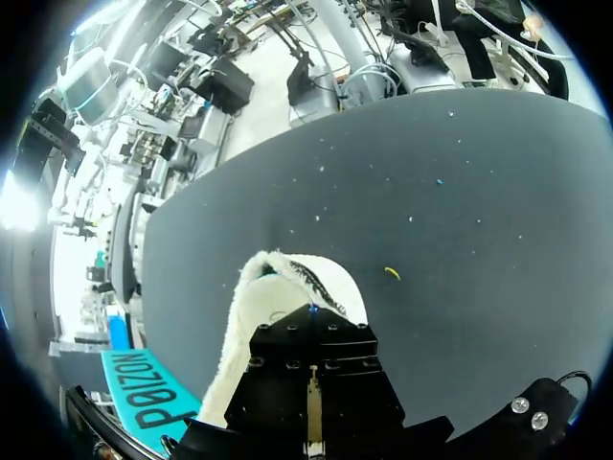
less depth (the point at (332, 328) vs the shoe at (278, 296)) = The point at (332, 328).
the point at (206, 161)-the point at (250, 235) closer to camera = The point at (250, 235).
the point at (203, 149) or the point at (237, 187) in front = The point at (237, 187).
